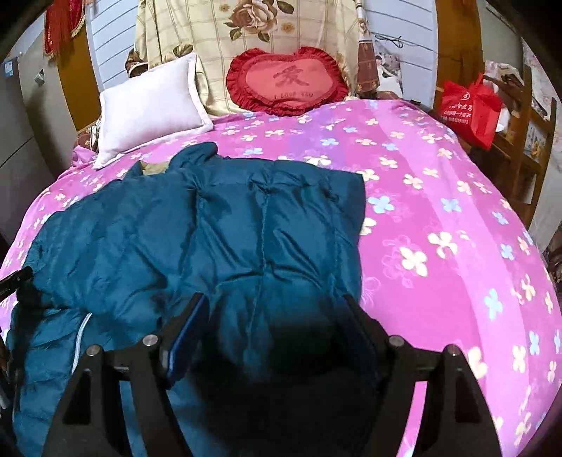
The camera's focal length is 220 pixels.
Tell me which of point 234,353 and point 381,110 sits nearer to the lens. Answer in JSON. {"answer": "point 234,353"}
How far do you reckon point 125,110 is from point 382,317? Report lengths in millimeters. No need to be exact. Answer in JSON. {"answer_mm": 836}
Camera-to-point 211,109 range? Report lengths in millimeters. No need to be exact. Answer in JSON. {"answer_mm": 680}
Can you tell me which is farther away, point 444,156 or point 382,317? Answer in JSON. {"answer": "point 444,156"}
